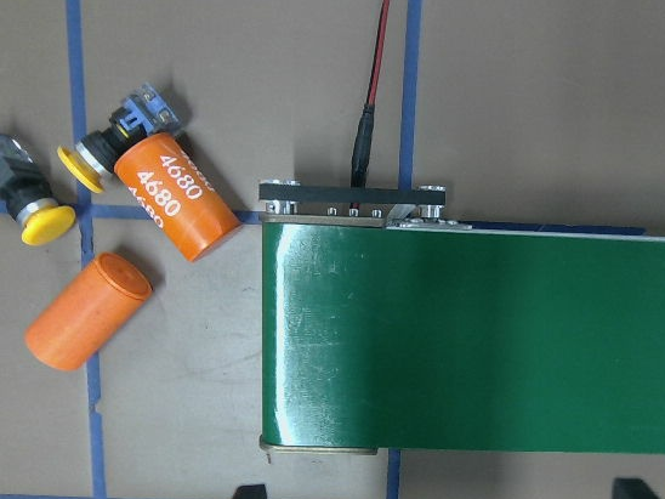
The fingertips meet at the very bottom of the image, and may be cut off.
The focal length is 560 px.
In the left-right direction, how far is the yellow button at column 46, row 224 from the fingers in m? Round it. Answer: Estimate: 0.25 metres left.
gripper pushed 0.39 metres where it points... still short of the yellow button at column 46, row 224? Answer: No.
Before grasping, in my camera's picture, do I need to go up or down to point straight at the yellow button at column 46, row 224? Answer: In the picture, up.
